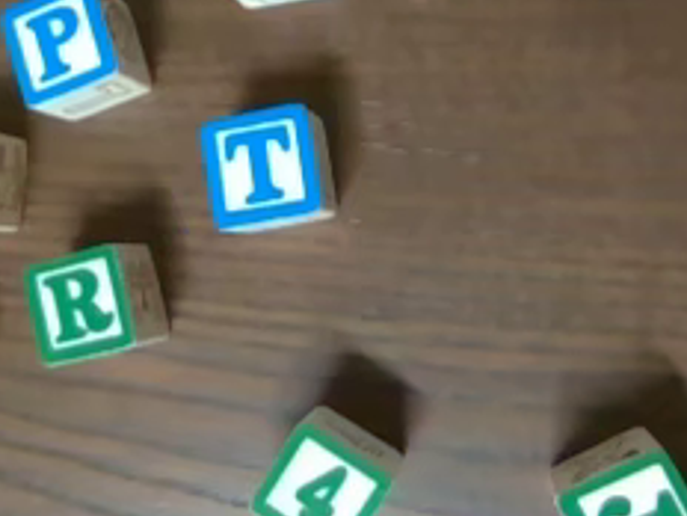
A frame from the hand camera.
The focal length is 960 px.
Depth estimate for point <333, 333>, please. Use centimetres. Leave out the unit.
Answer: 28.9
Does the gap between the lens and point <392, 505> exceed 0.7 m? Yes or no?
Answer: No
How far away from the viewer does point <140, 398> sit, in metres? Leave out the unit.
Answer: 0.298
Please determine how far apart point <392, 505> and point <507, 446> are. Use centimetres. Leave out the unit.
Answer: 3.8
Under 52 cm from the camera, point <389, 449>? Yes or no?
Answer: Yes
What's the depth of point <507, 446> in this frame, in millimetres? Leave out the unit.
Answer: 281
